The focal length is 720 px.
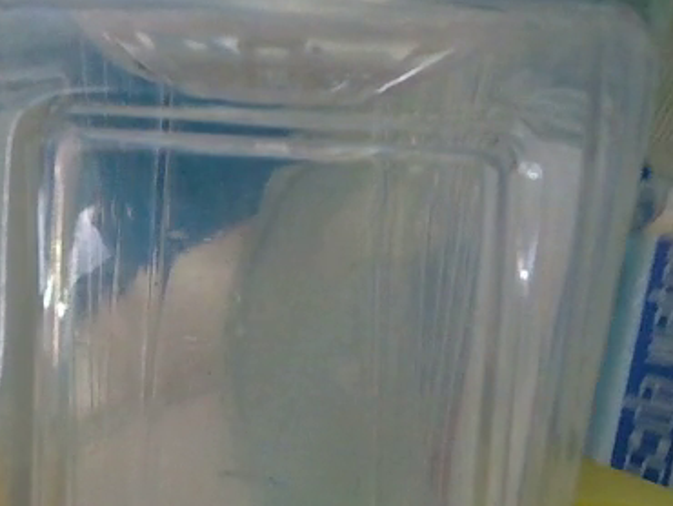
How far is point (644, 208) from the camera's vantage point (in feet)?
0.79

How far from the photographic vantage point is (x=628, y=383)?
235mm

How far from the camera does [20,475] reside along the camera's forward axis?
0.07 meters

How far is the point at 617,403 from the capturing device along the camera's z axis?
0.23 m

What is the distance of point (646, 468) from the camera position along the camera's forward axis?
0.23 m

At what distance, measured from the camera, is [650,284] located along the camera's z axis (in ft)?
0.77

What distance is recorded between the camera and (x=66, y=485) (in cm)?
7.5

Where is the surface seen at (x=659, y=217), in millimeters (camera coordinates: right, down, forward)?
(101, -12, 238)

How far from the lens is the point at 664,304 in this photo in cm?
23.3

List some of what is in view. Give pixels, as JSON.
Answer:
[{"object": "clear bottle", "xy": [284, 317]}]
